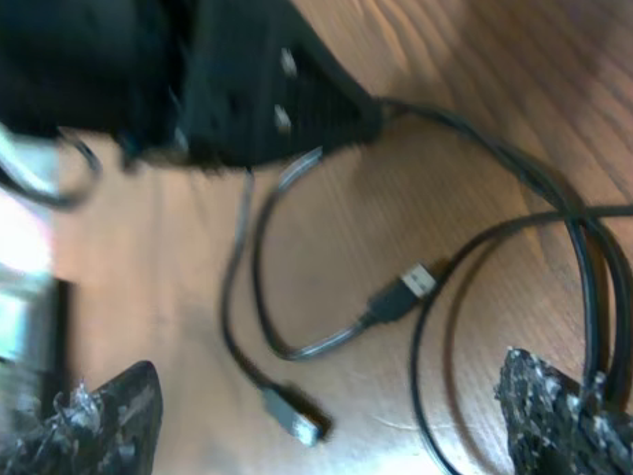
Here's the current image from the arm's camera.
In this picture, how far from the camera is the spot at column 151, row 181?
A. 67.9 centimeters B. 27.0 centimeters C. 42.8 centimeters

C

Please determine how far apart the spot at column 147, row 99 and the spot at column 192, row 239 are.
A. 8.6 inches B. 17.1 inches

A

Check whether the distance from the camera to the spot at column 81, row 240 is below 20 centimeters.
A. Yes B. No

B

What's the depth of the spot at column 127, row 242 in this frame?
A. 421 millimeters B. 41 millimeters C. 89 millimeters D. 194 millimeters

A

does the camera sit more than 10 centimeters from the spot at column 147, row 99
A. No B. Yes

B

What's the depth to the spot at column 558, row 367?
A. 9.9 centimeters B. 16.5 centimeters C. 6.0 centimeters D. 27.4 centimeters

B

